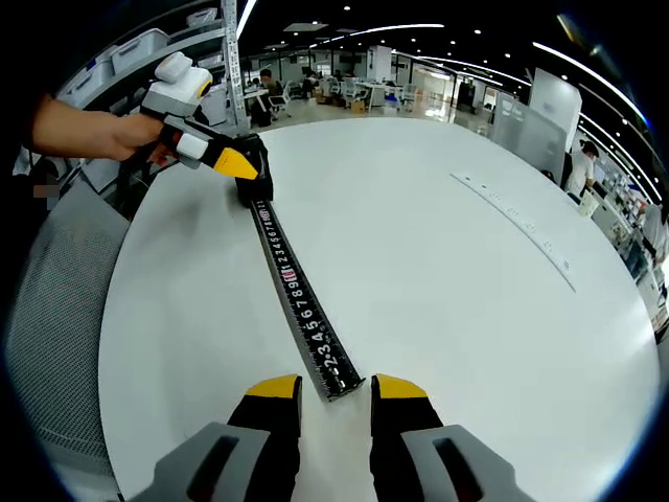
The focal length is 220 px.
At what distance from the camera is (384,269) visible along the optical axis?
0.647 ft

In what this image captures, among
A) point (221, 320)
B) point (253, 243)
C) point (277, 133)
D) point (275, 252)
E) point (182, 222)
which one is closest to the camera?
point (221, 320)

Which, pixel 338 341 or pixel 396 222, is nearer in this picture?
pixel 338 341

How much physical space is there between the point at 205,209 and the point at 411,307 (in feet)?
0.95

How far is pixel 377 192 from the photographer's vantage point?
281mm

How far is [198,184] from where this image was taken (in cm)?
32.8

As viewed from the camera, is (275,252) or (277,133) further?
(277,133)

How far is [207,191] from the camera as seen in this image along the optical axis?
11.94 inches

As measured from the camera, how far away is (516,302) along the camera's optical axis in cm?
17.0

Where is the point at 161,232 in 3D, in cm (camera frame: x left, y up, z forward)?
(25.1, 5.0, 24.2)

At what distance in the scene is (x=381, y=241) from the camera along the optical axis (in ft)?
0.72

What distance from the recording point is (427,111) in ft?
12.30

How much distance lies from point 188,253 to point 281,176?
0.18 meters

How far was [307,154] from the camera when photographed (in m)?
0.37

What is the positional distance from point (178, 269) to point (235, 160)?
13.0 centimetres

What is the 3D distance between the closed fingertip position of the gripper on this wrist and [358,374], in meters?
0.01

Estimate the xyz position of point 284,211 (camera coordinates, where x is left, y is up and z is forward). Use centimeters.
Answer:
(6.2, 6.6, 25.2)

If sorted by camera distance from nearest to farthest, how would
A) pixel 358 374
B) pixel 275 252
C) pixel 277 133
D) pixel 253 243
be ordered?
pixel 358 374 < pixel 275 252 < pixel 253 243 < pixel 277 133

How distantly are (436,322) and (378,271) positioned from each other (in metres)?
0.07

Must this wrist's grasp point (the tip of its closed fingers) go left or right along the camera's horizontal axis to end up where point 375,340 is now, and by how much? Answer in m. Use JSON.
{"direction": "right", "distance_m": 0.024}

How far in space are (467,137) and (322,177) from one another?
2.072 feet

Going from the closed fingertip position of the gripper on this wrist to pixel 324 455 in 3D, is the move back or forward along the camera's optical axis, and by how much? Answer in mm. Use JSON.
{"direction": "back", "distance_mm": 24}

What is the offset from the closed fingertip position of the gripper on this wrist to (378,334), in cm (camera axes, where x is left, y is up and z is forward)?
(-2.7, 1.2, 3.2)

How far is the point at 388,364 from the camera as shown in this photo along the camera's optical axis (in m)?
0.14

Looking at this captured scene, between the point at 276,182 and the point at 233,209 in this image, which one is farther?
the point at 276,182

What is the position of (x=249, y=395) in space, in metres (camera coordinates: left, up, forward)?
(0.038, -0.056, 0.079)

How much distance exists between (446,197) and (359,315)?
0.23 m
